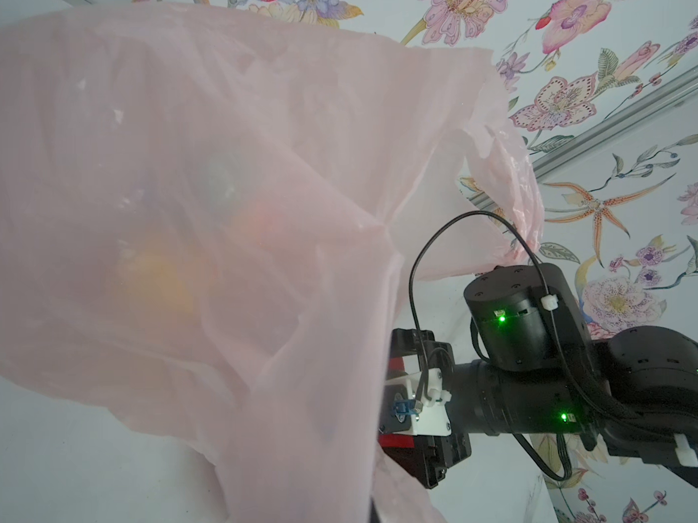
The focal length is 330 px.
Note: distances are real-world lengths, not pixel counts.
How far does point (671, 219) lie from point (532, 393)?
668mm

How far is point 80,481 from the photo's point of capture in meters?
0.215

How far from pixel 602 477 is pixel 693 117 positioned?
2.236ft

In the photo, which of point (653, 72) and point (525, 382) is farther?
point (653, 72)

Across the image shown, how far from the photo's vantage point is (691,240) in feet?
2.150

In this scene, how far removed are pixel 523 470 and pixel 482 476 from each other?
15.3 centimetres

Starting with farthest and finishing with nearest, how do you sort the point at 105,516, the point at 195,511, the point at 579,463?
the point at 579,463 > the point at 195,511 > the point at 105,516

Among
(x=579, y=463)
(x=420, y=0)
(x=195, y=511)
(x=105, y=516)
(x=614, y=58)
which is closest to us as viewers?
(x=105, y=516)

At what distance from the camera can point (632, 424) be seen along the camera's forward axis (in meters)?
0.216

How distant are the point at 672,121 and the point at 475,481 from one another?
2.498ft

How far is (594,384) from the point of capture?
0.229 meters

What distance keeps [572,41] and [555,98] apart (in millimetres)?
118

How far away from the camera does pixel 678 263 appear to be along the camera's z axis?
0.662 meters

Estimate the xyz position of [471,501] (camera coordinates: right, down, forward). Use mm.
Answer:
(173, 323, 496)

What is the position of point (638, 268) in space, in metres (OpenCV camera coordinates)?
(0.579, 0.012, 0.700)

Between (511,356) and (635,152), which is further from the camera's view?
(635,152)

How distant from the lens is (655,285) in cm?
67.8

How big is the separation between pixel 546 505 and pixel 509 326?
0.608m

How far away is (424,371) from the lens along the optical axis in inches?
11.38

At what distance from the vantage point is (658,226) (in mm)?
690

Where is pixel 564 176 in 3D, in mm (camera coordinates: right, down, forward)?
(512, -191, 820)

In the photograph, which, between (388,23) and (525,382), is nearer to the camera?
(525,382)

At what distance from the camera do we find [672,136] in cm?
69.8
